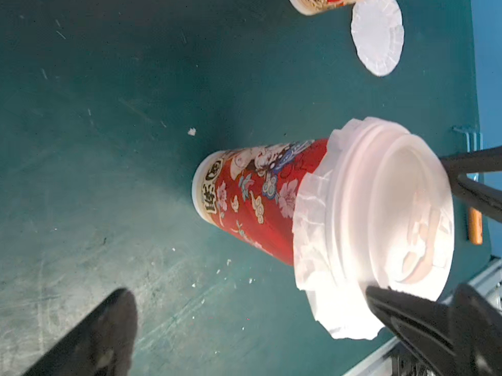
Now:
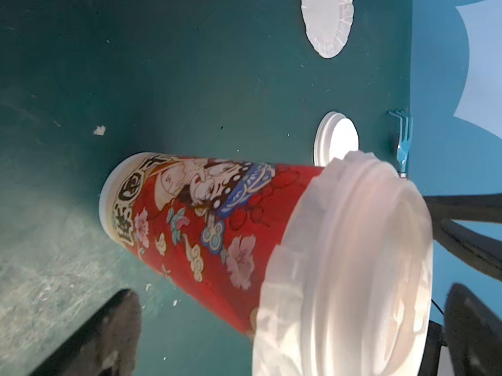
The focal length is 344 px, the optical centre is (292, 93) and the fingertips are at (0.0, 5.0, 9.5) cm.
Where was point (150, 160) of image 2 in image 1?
[227, 152]
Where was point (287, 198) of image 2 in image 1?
[319, 151]
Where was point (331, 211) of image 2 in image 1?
[345, 150]
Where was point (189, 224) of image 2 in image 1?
[253, 183]
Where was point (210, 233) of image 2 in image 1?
[267, 185]
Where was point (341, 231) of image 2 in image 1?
[354, 161]
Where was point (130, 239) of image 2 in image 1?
[213, 208]
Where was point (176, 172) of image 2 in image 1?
[245, 154]
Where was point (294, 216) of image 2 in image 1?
[323, 160]
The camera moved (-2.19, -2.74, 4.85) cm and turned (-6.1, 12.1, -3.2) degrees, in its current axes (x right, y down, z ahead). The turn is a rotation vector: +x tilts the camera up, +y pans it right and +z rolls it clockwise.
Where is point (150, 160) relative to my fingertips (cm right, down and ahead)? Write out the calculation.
Same point in image 1: (227, 152)
Lens distortion: small
Without the rotation = (227, 152) rotated by (6.1, -12.1, 3.2) degrees = (146, 111)
Disparity in y = 111 - 160 = -49 px
Pixels from centre = 111 - 93 = 18 px
Depth = (focal length × move down - pixels from centre × move ahead) / disparity = (344 × (-2.74) - 18 × 4.85) / (-49) = (-942.56 - 87.3) / (-49) = -1029.86 / (-49) = 21.0 cm
Right of the camera ≈ -8.7 cm
Down from the camera ≈ 3.8 cm
From the fingertips = (right, down, depth) - fingertips = (-8.7, 3.8, 21.0) - (0.0, 5.0, 9.5) = (-8.7, -1.2, 11.5) cm
Would closing now pinch that exact spot? no
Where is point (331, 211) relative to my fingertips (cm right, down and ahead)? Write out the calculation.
Same point in image 1: (345, 150)
Lens distortion: small
Without the rotation = (345, 150) rotated by (6.1, -12.1, 3.2) degrees = (270, 113)
Disparity in y = 113 - 211 = -98 px
Pixels from centre = 113 - 93 = 20 px
Depth = (focal length × move down - pixels from centre × move ahead) / disparity = (344 × (-2.74) - 20 × 4.85) / (-98) = (-942.56 - 97) / (-98) = -1039.56 / (-98) = 10.6 cm
Right of the camera ≈ 1.2 cm
Down from the camera ≈ 3.4 cm
From the fingertips = (right, down, depth) - fingertips = (1.2, 3.4, 10.6) - (0.0, 5.0, 9.5) = (1.2, -1.6, 1.1) cm
Would closing now pinch that exact spot? no
